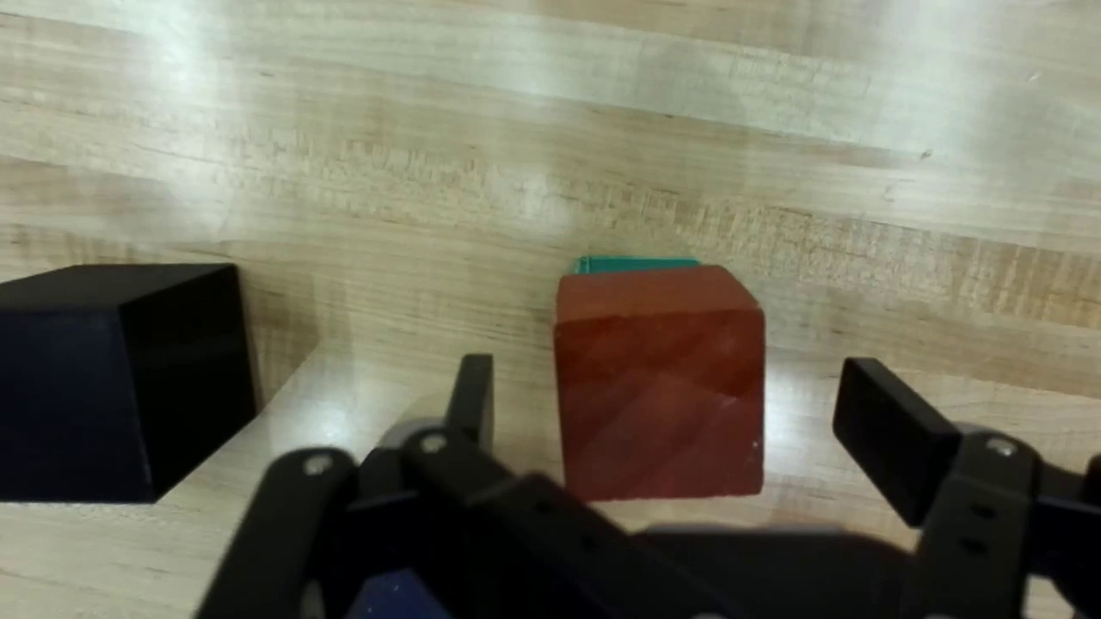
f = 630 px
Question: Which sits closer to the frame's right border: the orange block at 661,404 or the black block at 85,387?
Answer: the orange block

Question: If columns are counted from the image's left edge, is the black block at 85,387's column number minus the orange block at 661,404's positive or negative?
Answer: negative

